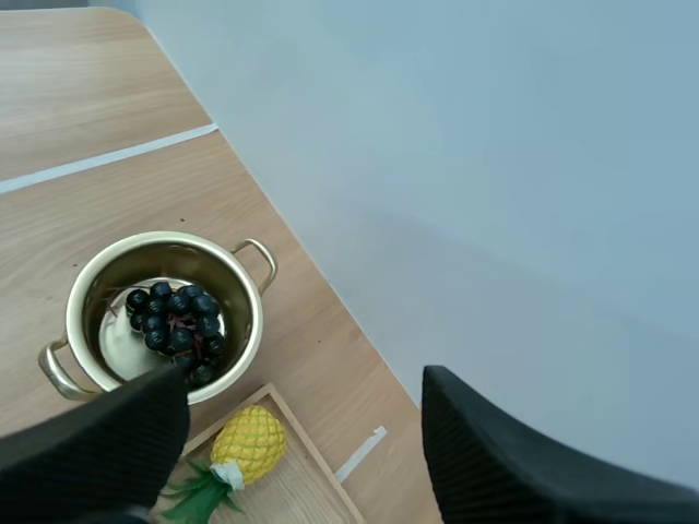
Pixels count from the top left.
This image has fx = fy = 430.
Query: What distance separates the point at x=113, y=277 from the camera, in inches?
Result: That's 15.7 inches.
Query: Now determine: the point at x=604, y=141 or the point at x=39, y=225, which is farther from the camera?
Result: The point at x=39, y=225, by depth.
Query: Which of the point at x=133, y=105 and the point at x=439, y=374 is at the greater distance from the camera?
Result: the point at x=133, y=105
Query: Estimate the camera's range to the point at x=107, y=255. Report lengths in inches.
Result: I'd estimate 14.8 inches.
